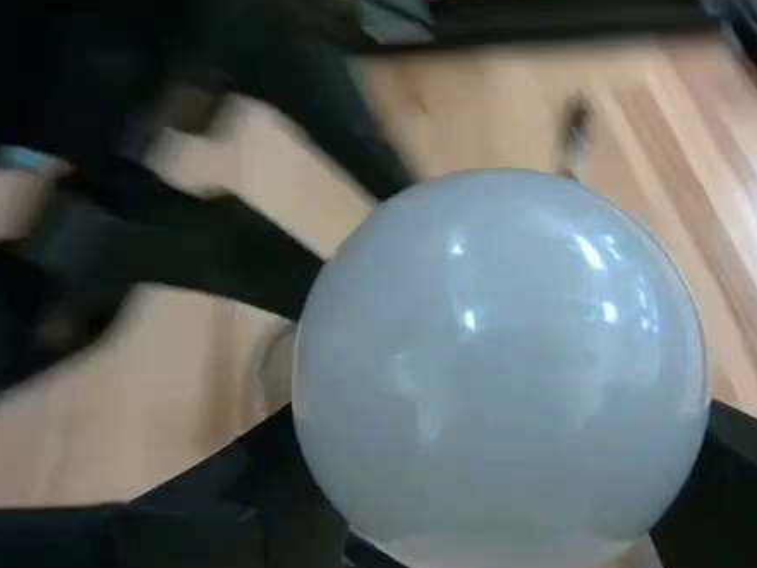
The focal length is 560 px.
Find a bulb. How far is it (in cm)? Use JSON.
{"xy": [500, 381], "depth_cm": 7.1}
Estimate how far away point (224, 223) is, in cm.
15.3
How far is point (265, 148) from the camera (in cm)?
40.8
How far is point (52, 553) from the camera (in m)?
0.033
